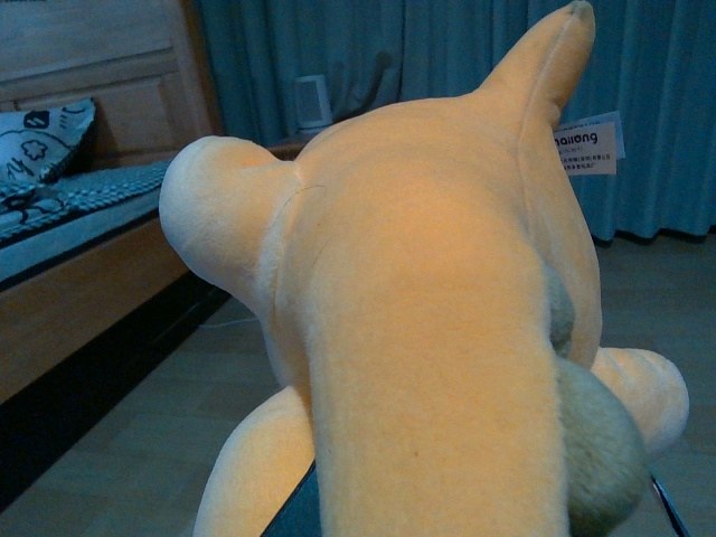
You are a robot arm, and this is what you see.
1. the depth at the surface at (367, 212)?
7.5 centimetres
2. Could you check which is nearer to the camera, the plush toy at (425, 335) or the surface at (184, 173)?
the plush toy at (425, 335)
3. Between the surface at (360, 389) and the surface at (242, 198), which is at greater depth?
the surface at (242, 198)
4. At what distance from the camera does the surface at (464, 235) appear?
6.7 centimetres
5. Camera-to-surface at (462, 288) range?
6.2 centimetres
6. The surface at (399, 282): more than 2.7 centimetres from the lens or not?
yes
